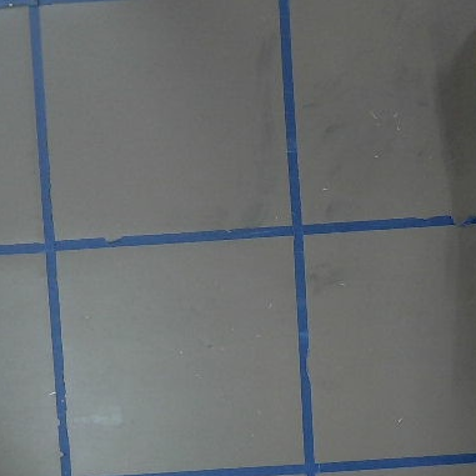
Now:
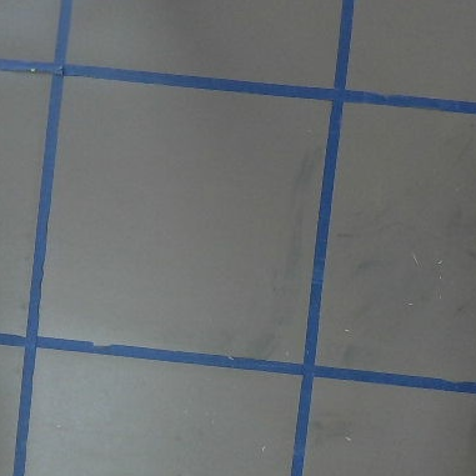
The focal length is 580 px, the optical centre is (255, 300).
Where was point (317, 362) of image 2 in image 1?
[304, 222]
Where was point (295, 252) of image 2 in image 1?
[268, 128]
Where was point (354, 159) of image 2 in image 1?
[306, 37]
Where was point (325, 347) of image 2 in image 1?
[309, 207]
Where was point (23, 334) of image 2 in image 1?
[41, 241]
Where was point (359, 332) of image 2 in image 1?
[336, 189]
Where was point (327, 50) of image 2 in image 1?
out of view
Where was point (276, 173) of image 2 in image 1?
[240, 60]
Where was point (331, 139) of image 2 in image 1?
[283, 22]
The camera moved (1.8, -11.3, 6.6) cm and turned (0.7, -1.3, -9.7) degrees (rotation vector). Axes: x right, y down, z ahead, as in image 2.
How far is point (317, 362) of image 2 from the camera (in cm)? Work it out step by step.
Same point in image 1: (304, 222)
Lens distortion: small
With the camera's turn undone = (304, 222) rotated by (-0.7, 1.3, 9.7) degrees = (329, 239)
Disparity in y = 239 - 362 = -123 px
Pixels from centre = 239 - 300 = -61 px
Depth = (focal length * move down - pixels from centre * move ahead) / disparity = (580 * (-11.3) - (-61) * 6.6) / (-123) = (-6554 - (-402.6)) / (-123) = -6151.4 / (-123) = 50.0 cm
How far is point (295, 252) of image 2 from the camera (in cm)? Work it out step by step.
Same point in image 1: (268, 128)
Lens distortion: small
With the camera's turn undone = (268, 128) rotated by (-0.7, 1.3, 9.7) degrees = (309, 141)
Disparity in y = 141 - 252 = -111 px
Pixels from centre = 141 - 300 = -159 px
Depth = (focal length * move down - pixels from centre * move ahead) / disparity = (580 * (-11.3) - (-159) * 6.6) / (-111) = (-6554 - (-1049.4)) / (-111) = -5504.6 / (-111) = 49.6 cm
